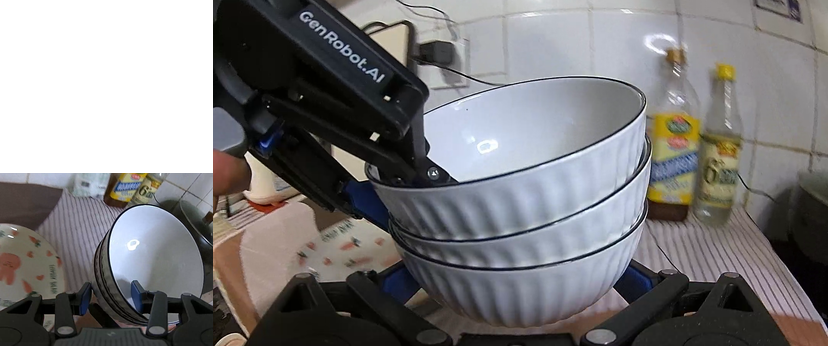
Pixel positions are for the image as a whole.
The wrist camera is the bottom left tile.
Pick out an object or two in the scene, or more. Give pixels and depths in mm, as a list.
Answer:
- striped cloth (79,224): 366 mm
- lidded dark pot (202,231): 452 mm
- plastic bag (91,177): 383 mm
- carrot-and-rabbit patterned plate (4,266): 213 mm

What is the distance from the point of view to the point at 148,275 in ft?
0.679

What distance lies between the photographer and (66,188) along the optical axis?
1.411 ft

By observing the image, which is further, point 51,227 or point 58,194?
point 58,194

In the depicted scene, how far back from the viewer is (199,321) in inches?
2.41

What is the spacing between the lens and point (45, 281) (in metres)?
0.230

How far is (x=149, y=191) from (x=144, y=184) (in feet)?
0.097

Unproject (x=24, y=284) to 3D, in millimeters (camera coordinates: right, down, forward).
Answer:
(-126, 40, 214)

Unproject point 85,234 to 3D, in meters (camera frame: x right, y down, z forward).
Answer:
(-0.048, -0.056, 0.357)

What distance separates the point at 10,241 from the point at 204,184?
76.3cm

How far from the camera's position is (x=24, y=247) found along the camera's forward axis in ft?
0.789

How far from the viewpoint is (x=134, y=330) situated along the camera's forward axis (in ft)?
0.205

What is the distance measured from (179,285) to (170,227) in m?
0.075

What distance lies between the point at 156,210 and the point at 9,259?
0.762 ft

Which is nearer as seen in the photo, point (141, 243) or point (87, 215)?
point (141, 243)

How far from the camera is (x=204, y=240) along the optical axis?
0.431 m

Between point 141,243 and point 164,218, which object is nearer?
point 164,218

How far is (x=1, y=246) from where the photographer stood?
0.223 metres
